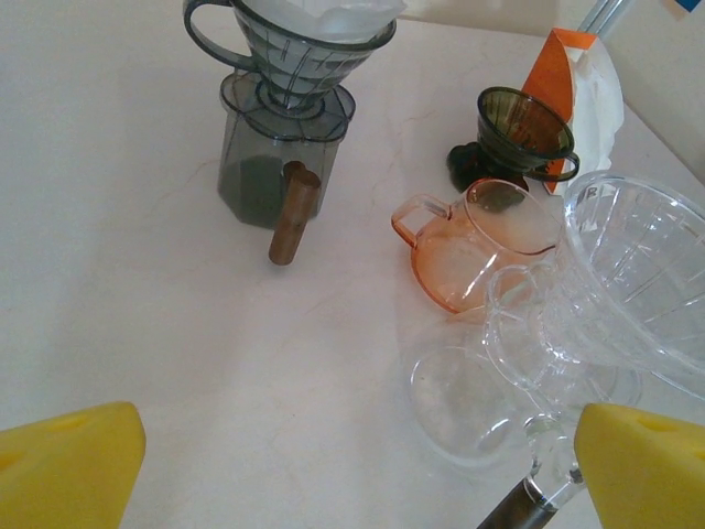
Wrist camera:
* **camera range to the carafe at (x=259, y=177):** 12.5 inches
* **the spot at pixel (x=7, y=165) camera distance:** 12.8 inches
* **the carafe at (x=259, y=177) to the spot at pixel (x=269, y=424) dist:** 6.8 inches
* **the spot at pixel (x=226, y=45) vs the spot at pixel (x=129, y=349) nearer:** the spot at pixel (x=129, y=349)
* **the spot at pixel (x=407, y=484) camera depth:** 11.0 inches
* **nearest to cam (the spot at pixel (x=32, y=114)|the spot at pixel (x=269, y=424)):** the spot at pixel (x=269, y=424)
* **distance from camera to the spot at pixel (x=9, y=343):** 10.2 inches
